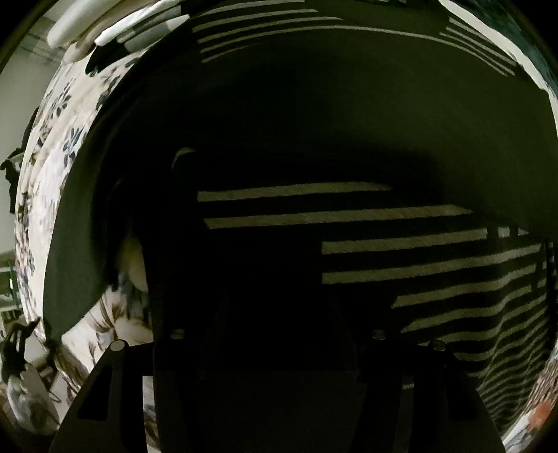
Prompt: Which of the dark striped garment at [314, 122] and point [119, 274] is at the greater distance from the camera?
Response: point [119, 274]

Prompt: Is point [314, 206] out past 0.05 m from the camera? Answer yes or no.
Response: Yes

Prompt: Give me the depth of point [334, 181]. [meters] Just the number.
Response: 0.115

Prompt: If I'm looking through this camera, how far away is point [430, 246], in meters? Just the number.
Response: 0.109

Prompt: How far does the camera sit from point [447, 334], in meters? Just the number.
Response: 0.104

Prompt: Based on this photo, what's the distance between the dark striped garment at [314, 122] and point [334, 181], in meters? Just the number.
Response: 0.035

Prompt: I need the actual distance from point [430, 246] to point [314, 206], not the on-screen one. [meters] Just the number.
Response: 0.076

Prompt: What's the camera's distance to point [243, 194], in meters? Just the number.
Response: 0.121

